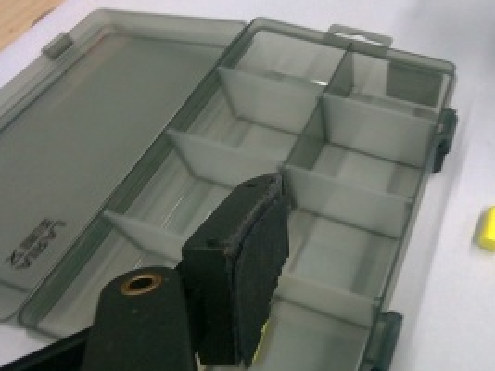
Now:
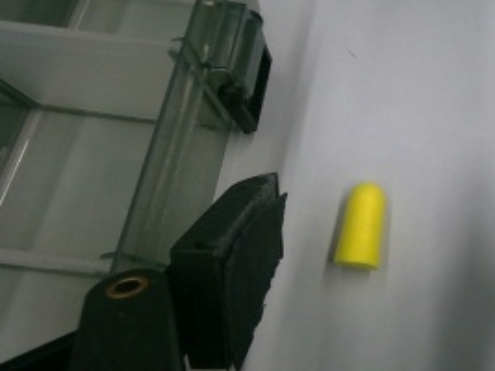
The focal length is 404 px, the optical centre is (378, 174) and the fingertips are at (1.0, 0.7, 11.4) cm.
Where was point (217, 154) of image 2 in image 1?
[422, 181]
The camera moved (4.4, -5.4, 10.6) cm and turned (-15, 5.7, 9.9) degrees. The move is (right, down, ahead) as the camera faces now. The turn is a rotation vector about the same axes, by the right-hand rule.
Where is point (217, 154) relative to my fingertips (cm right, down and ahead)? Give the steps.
In image 1: (422, 181)
Lens distortion: small
With the camera's turn undone = (422, 181) rotated by (15, -5.7, -9.9) degrees = (374, 69)
Shift in x = 374 - 217 = 157 px
Pixels from centre = 374 - 378 = -4 px
Depth = (focal length * move right - pixels from centre * move ahead) / shift = (404 * 4.4 - (-4) * 10.6) / 157 = (1777.6 - (-42.4)) / 157 = 1820 / 157 = 11.6 cm
Right of the camera = (x - centre x) * depth / focal length = (217 - 378) * 11.6 / 404 = -4.6 cm
Down from the camera = (y - centre y) * depth / focal length = (154 - 174) * 11.6 / 404 = -0.6 cm
Offset = (right, down, depth) - fingertips = (-4.6, -0.6, 11.6) - (1.0, 0.7, 11.4) = (-5.6, -1.3, 0.2) cm
Between the fingers? no
